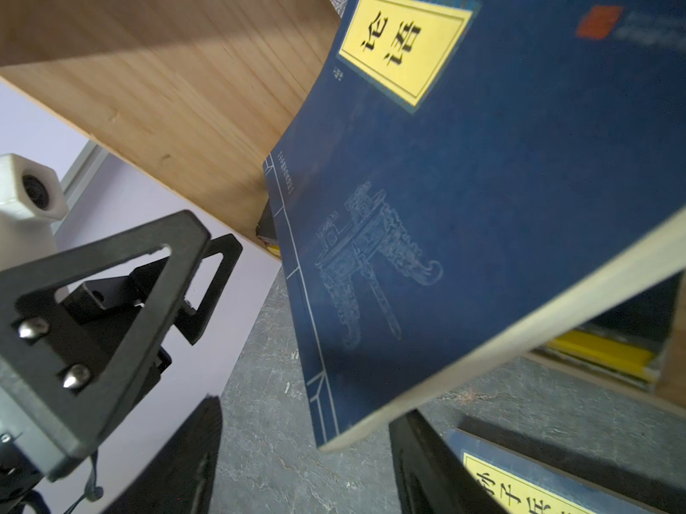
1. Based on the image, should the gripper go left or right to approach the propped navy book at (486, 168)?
right
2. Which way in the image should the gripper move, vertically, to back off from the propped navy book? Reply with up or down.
down
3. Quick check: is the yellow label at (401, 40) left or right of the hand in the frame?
right
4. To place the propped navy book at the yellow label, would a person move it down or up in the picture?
up
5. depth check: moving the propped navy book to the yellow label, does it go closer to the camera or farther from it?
farther
